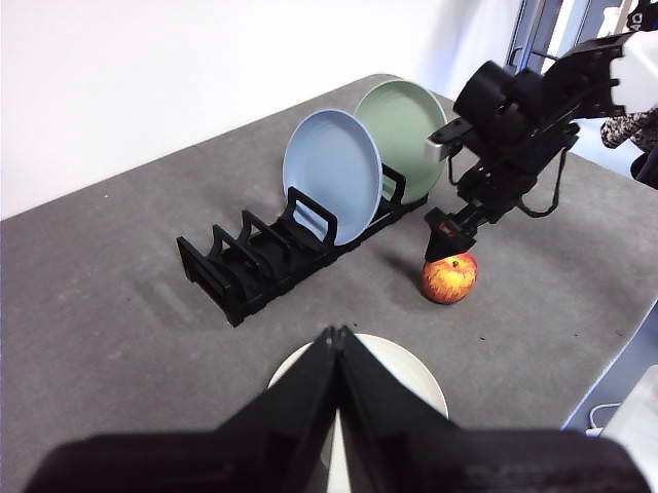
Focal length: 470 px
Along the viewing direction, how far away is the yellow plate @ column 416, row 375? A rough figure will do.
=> In camera coordinates, the yellow plate @ column 416, row 375 has a depth of 561 mm.
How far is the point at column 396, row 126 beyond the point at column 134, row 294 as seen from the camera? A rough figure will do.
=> The distance from the camera to the point at column 396, row 126 exceeds that to the point at column 134, row 294 by 122 mm.
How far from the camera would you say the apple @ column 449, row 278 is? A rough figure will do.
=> By my estimate, the apple @ column 449, row 278 is 610 mm from the camera.
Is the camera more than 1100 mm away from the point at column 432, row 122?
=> nope
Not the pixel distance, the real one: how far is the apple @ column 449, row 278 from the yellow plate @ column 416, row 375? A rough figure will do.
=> The apple @ column 449, row 278 and the yellow plate @ column 416, row 375 are 133 mm apart.
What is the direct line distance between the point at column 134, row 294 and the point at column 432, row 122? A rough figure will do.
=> Taking depth into account, the point at column 134, row 294 and the point at column 432, row 122 are 504 mm apart.
